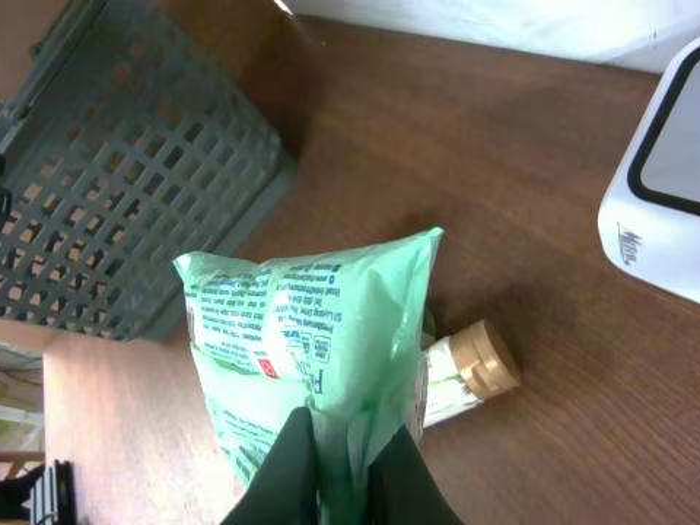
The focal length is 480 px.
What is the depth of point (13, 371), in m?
2.27
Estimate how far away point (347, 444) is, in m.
0.08
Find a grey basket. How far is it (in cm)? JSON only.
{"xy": [148, 175], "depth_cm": 49.9}
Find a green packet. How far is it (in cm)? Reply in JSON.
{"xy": [352, 372], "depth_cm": 8.2}
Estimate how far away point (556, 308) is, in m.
0.32
